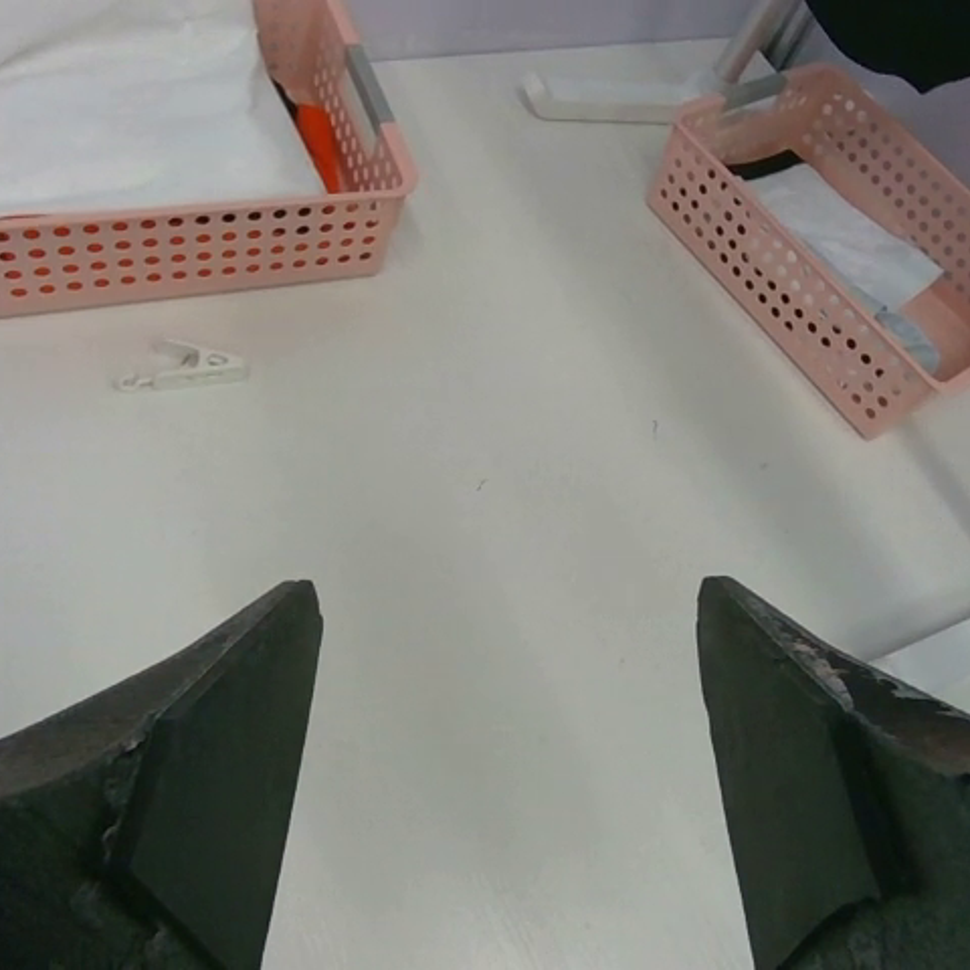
> How far left or right of the fingertips is the white clip at (205, 368)? No need to be exact. Don't use digits.
eighteen centimetres left
> Could you estimate how far the white clip at (205, 368) is from the camera? No need to be exact. Don't use digits.
fifty-two centimetres
